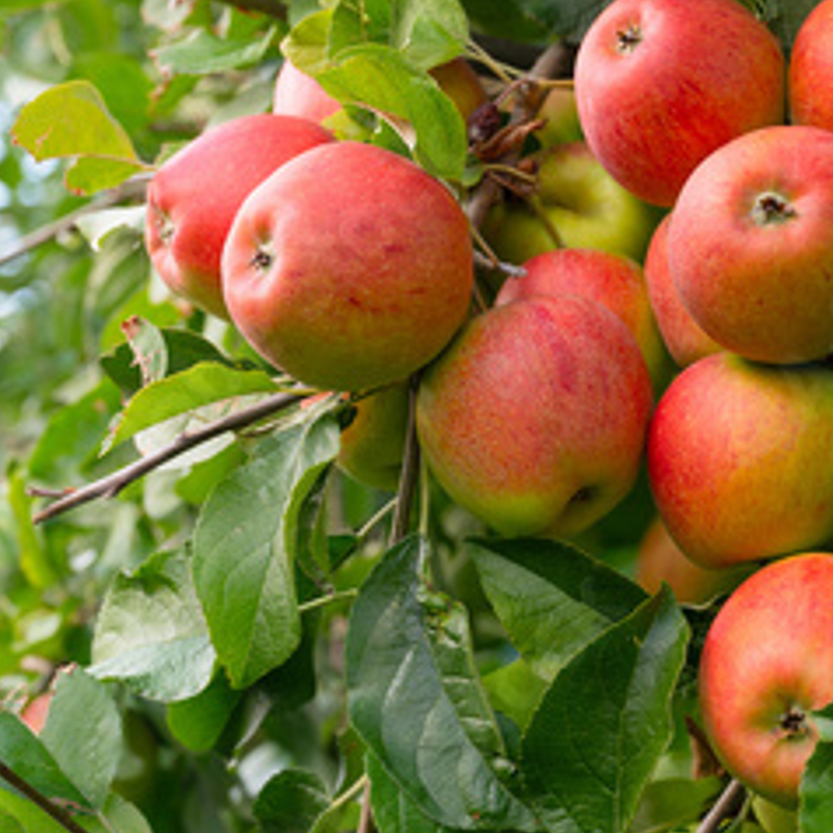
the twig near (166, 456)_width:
0.004 meters
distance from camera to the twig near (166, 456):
0.622 meters
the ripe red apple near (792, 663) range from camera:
0.534 meters
